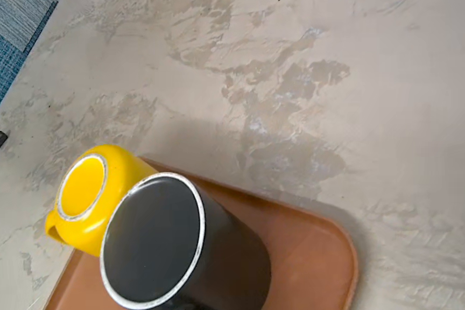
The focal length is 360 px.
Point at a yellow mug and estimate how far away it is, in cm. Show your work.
Position in the image: (107, 169)
Endpoints: (63, 242), (126, 150)
Size in pixels = √((126 - 63)² + (242 - 150)²) = 112 px
Real size ≈ 7.8 cm
Distance = focal length × real size / size in pixels = 360 × 7.8 / 112 = 25.1 cm
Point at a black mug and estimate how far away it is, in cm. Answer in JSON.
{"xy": [183, 259], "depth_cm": 20.0}
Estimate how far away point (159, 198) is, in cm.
22.9
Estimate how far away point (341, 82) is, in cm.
31.0
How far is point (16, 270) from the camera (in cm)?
44.5
